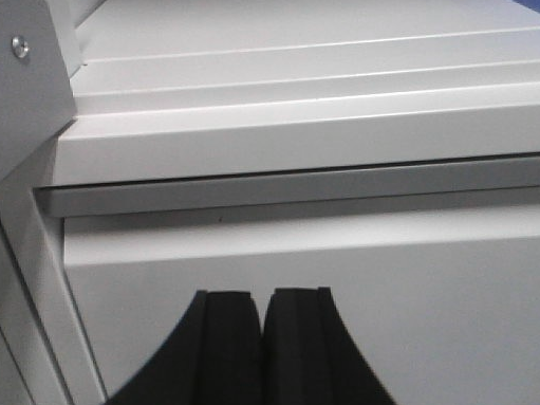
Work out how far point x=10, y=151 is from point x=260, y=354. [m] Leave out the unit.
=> 0.137
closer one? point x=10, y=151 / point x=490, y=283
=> point x=10, y=151
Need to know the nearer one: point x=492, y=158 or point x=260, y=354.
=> point x=260, y=354
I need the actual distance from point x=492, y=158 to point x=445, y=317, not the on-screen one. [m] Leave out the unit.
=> 0.090
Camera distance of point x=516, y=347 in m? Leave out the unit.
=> 0.287
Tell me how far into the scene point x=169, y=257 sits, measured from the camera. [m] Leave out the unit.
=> 0.255
